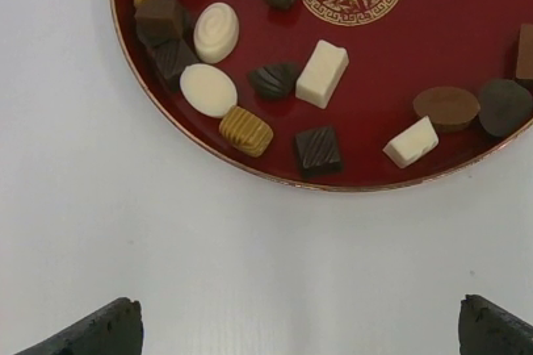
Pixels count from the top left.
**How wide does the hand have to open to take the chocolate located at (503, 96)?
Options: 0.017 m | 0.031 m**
0.031 m

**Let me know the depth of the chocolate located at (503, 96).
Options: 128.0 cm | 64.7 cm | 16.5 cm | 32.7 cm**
32.7 cm

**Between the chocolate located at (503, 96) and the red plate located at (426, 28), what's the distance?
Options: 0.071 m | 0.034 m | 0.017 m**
0.071 m

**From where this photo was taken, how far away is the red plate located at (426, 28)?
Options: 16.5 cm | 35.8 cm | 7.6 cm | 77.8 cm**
35.8 cm

